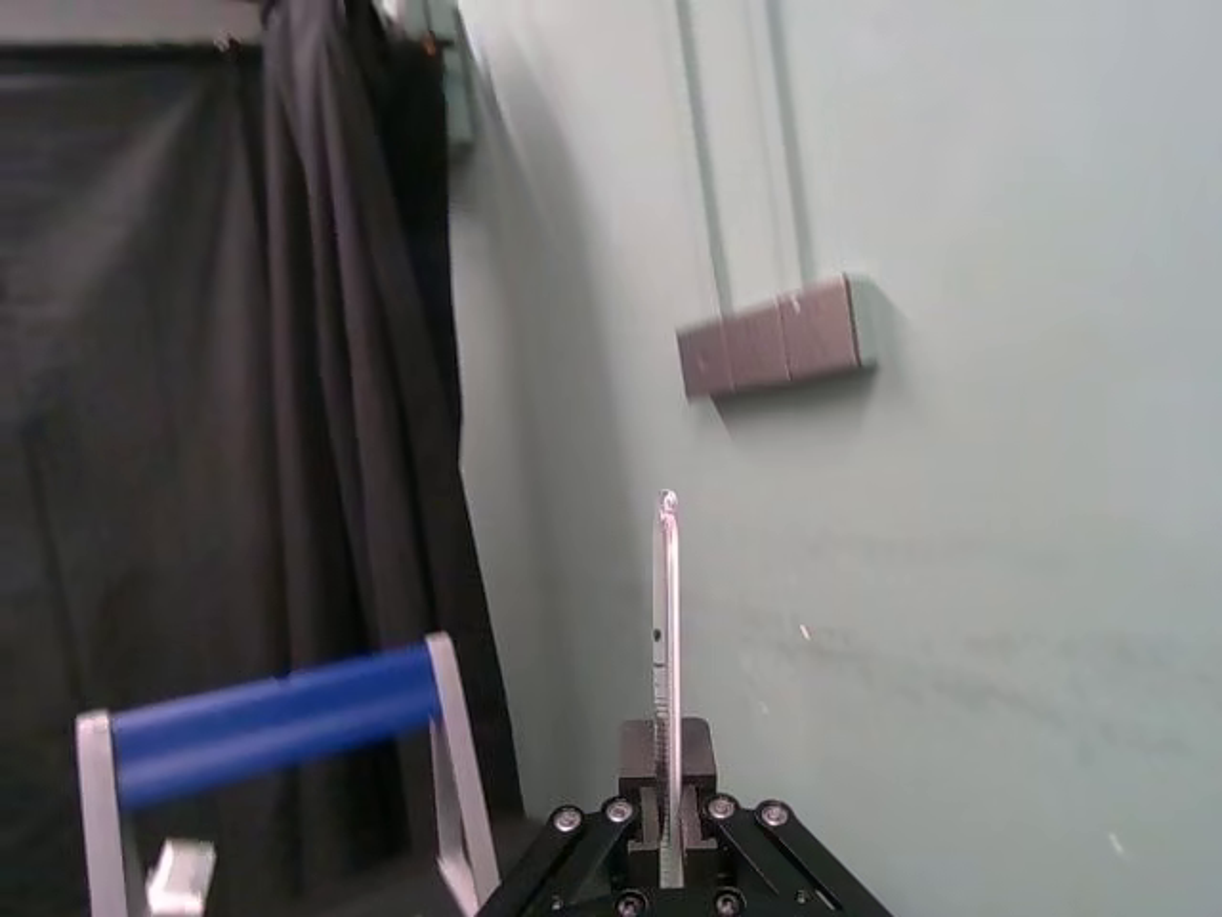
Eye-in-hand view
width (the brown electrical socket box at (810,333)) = 0.086 m
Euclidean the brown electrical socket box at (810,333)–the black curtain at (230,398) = 0.932 m
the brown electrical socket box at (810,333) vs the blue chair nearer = the blue chair
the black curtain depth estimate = 1.204 m
